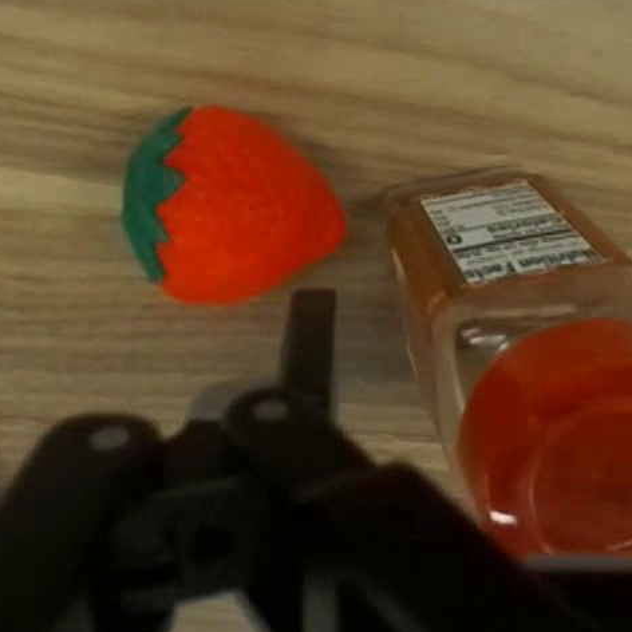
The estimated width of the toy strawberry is 4.1 centimetres.
